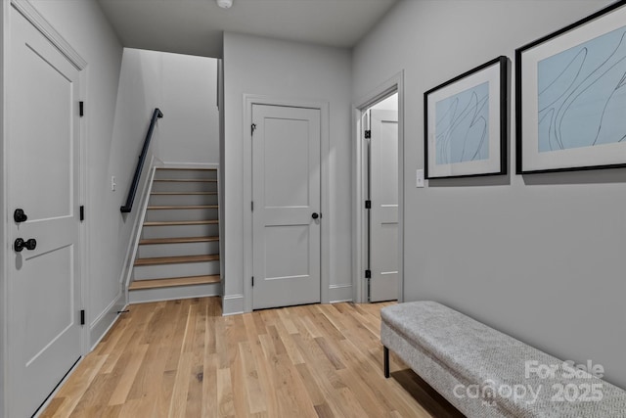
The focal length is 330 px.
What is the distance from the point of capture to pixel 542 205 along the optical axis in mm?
1494

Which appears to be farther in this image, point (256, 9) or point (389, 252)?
point (389, 252)

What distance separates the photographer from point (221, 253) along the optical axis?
3.52 m

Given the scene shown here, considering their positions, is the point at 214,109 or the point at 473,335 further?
the point at 214,109

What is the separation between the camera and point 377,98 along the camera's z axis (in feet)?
9.84

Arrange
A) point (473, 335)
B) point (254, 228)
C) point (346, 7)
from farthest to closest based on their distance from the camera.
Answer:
point (254, 228) → point (346, 7) → point (473, 335)

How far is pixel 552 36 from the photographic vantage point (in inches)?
56.2

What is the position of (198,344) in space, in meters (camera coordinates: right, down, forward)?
(-0.86, 1.01, 2.48)

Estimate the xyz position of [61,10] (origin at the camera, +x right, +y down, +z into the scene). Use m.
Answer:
(-1.49, -1.18, 1.97)

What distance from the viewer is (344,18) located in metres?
2.87

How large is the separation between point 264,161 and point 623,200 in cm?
260

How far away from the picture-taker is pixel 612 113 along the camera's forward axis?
1.22 metres

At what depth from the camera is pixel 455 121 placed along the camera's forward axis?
2023 mm

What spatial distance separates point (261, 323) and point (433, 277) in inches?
60.1

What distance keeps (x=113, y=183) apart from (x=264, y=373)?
7.15ft

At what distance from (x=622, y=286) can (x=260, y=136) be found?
276cm

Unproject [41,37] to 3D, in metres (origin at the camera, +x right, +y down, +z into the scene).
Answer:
(-1.45, -0.91, 1.77)

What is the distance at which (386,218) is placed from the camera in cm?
341

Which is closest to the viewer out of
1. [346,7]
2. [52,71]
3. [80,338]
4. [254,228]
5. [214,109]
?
[52,71]

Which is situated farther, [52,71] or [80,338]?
[80,338]

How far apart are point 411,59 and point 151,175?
12.9 ft

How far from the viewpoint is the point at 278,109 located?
3.25m

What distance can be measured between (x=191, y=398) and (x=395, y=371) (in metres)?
1.21
